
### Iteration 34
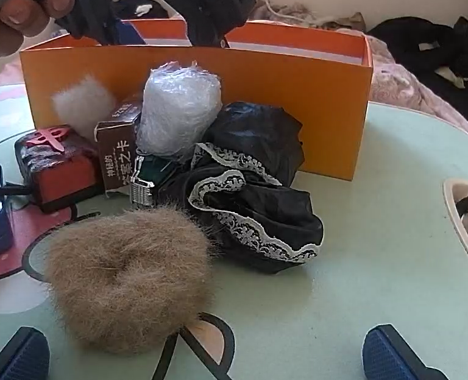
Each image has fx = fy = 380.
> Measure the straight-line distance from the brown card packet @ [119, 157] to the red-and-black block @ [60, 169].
3.2cm

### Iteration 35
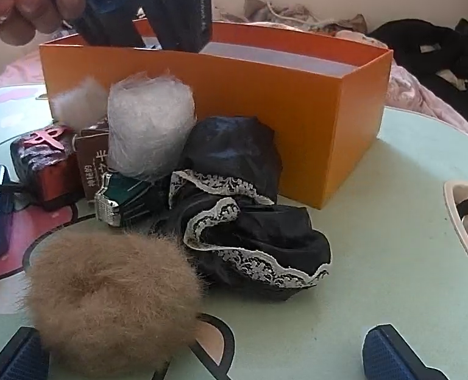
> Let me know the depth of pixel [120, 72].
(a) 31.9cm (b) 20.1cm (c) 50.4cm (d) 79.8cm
(b) 20.1cm
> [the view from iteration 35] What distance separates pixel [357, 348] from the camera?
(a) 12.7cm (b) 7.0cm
(a) 12.7cm
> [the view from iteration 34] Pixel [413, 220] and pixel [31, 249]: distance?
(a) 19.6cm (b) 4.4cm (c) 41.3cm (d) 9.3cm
(a) 19.6cm
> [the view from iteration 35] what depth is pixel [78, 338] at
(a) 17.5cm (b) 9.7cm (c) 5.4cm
(b) 9.7cm
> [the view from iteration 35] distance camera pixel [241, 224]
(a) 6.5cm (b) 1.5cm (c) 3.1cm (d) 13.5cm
(d) 13.5cm
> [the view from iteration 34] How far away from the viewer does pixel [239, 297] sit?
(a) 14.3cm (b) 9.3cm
(a) 14.3cm
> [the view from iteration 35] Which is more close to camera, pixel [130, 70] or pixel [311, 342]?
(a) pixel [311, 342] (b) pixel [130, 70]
(a) pixel [311, 342]
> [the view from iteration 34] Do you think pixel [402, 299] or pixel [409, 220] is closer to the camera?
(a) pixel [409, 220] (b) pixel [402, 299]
(b) pixel [402, 299]
